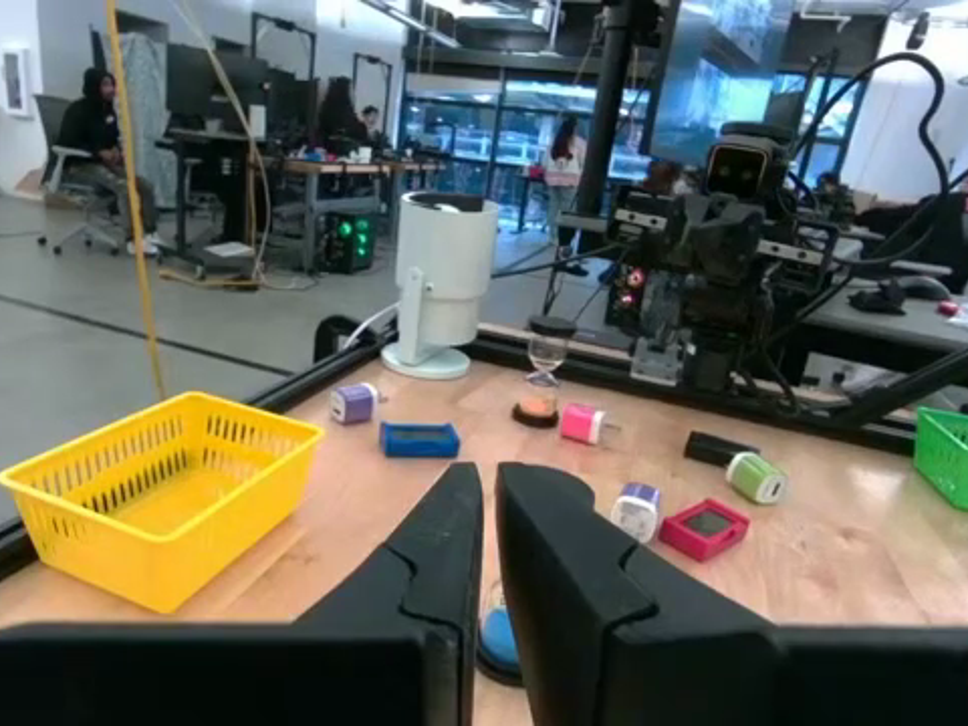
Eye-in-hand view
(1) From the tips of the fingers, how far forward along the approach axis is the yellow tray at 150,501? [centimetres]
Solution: Around 26.7 centimetres.
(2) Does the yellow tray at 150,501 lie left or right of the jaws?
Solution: Left.
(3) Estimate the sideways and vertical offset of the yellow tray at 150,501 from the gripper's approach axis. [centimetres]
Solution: 18.6 centimetres left, 16.7 centimetres down.
